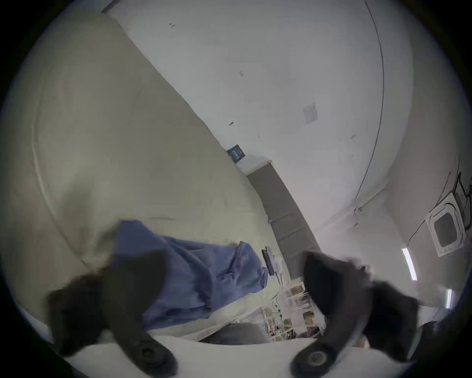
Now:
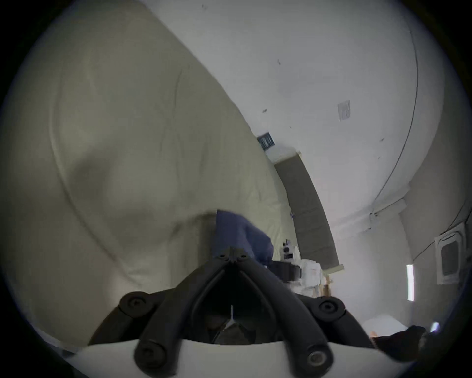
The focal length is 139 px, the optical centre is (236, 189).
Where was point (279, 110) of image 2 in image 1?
[245, 122]
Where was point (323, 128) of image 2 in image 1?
[291, 133]
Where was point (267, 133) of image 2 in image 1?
[236, 146]
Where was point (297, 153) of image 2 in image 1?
[269, 162]
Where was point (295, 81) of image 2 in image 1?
[258, 92]
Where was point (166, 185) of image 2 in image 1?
[122, 196]
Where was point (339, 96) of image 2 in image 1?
[303, 100]
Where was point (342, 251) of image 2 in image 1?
[332, 249]
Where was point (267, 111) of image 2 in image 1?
[233, 123]
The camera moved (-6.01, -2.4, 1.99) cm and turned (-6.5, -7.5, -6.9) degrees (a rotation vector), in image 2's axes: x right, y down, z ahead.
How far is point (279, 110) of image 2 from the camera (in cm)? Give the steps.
Same point in image 1: (245, 122)
Lens distortion: too large to triangulate
Depth by eye: about 103.9 cm
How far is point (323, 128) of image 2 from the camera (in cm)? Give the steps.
Same point in image 1: (291, 133)
Lens distortion: too large to triangulate
Depth by eye: about 117.0 cm
